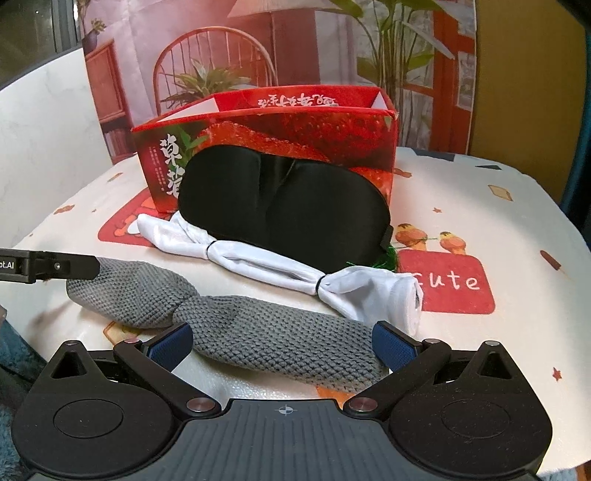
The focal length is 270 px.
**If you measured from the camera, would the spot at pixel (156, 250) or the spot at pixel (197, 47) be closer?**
The spot at pixel (156, 250)

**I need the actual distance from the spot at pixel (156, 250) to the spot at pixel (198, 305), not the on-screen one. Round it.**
Roughly 16 centimetres

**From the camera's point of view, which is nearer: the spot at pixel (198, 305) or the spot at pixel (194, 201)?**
The spot at pixel (198, 305)

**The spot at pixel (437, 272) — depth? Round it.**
Roughly 24 centimetres

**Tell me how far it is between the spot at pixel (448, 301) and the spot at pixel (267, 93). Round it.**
Roughly 43 centimetres

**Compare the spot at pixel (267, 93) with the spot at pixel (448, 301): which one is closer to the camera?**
The spot at pixel (448, 301)

